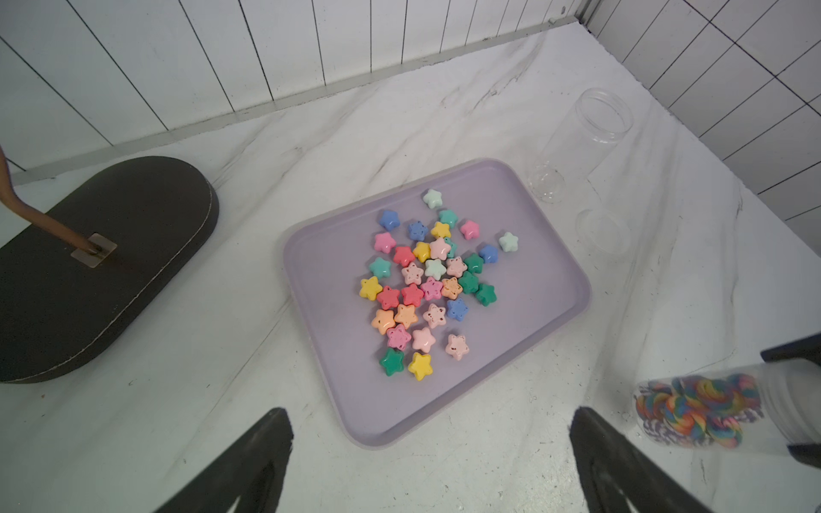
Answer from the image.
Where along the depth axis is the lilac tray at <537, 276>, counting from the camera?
Approximately 343 mm.
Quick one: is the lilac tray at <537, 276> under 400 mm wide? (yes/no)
Yes.
